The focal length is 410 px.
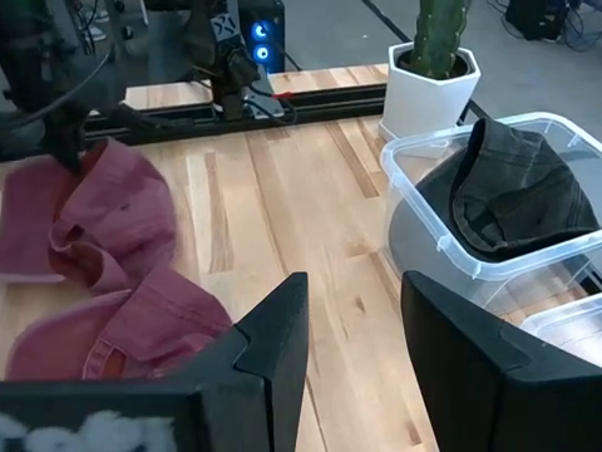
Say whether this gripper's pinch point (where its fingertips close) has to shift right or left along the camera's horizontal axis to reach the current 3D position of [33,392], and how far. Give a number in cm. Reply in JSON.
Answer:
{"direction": "left", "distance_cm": 4.0}

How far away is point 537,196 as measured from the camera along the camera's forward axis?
0.464 meters

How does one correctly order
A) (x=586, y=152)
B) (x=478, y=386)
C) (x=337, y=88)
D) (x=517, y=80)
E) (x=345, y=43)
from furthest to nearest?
(x=345, y=43) → (x=517, y=80) → (x=337, y=88) → (x=586, y=152) → (x=478, y=386)

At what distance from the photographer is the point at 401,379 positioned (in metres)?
0.409

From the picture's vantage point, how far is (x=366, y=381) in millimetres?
408

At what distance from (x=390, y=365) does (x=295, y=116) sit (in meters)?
0.454

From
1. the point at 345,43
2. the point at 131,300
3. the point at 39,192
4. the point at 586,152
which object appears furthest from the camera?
the point at 345,43

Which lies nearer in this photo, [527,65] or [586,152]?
[586,152]

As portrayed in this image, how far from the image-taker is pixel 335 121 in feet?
2.379

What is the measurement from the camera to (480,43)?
10.188ft

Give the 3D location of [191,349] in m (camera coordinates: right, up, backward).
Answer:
(-0.107, -0.121, -0.407)

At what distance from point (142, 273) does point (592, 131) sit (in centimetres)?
269.9

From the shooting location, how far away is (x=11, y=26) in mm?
373

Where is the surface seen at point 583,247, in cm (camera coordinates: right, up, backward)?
(24.5, -1.9, -33.7)

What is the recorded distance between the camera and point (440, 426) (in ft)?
0.278

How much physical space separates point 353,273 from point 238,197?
202mm

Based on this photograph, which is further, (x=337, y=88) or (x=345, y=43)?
(x=345, y=43)

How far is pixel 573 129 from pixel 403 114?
0.758 feet

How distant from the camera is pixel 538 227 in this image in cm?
46.1

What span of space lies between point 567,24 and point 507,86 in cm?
121.8

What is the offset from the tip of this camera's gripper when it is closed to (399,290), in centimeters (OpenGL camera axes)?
(10.2, -5.9, -37.4)

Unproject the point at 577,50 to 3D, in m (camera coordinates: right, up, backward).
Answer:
(2.183, 1.380, -3.056)

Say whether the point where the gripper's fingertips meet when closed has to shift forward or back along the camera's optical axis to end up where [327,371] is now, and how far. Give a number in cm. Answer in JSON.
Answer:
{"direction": "forward", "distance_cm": 30.7}

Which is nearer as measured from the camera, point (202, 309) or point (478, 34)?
point (202, 309)

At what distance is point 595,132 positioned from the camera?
7.486ft

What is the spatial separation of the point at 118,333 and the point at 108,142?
221 mm

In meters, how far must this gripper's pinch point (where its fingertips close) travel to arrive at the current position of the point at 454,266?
0.268
